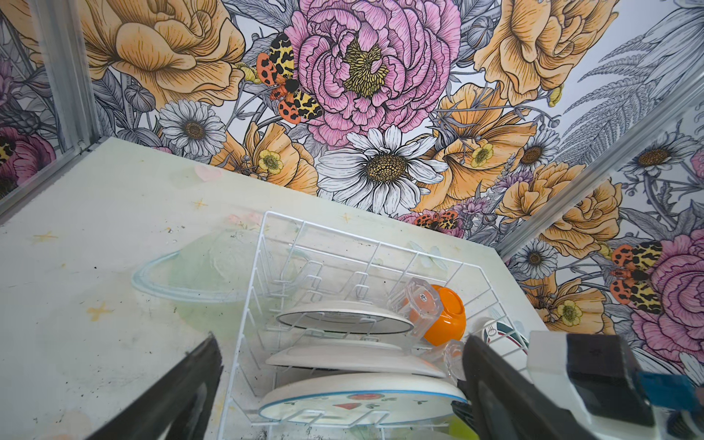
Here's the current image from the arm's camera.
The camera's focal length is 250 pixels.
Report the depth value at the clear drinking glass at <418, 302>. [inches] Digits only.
14.9

